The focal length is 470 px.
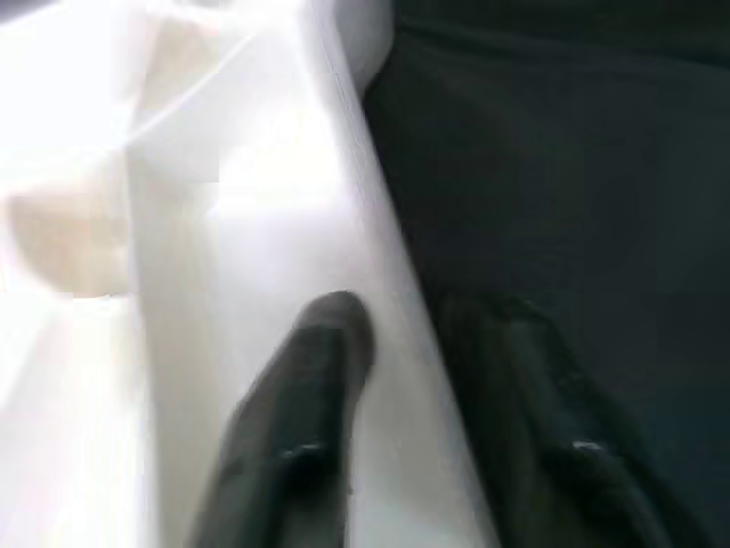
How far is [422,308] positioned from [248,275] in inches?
2.00

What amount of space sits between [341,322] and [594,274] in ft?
0.189

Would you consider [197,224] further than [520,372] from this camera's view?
Yes

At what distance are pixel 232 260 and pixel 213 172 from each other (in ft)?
0.085

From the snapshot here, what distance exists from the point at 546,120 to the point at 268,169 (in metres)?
0.073

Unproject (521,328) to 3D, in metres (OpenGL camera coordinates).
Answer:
(0.024, -0.008, -0.073)

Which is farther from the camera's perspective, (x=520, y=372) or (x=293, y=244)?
(x=293, y=244)

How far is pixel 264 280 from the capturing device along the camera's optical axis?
0.122 m

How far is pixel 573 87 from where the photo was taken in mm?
116

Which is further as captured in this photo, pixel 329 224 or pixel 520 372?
pixel 329 224

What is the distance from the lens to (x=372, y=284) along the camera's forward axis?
106 mm

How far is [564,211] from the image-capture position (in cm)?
10.6

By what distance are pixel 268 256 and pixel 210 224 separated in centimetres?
2.0

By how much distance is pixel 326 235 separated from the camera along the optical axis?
11.8 centimetres

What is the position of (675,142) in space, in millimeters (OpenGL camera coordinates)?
(70, 30, -106)

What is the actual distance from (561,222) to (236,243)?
83mm

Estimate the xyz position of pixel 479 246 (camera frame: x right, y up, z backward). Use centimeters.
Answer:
(2.5, 0.6, -10.6)

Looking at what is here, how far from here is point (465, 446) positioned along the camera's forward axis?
0.081m

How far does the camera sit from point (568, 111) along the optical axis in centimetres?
11.5

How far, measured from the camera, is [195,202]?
0.130 m

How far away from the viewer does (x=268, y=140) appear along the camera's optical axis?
126 mm
